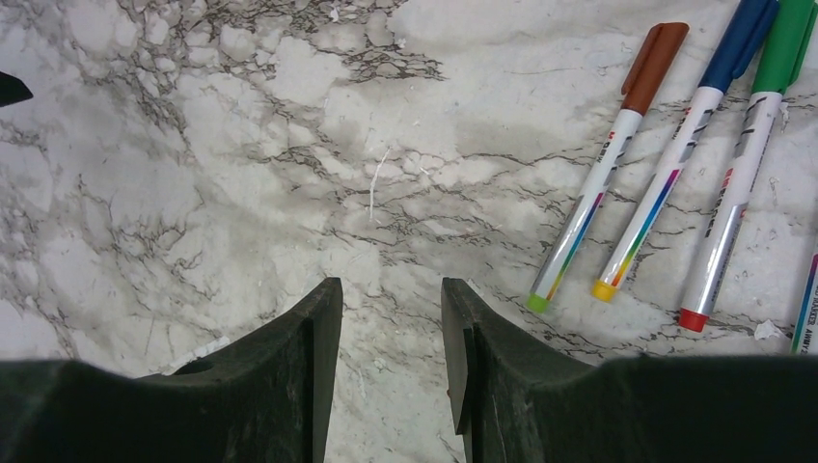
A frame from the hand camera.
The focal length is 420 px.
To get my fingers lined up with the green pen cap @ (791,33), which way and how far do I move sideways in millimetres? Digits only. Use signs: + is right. 156
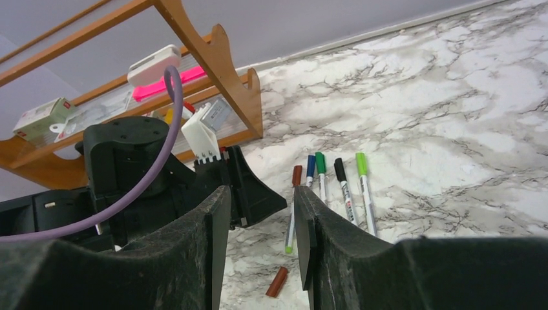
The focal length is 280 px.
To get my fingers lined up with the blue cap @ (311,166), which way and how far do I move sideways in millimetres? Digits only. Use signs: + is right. 66
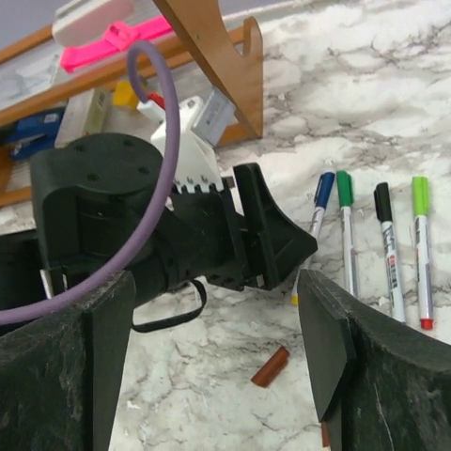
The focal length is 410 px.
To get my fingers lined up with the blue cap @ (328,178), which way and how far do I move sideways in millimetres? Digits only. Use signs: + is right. 104
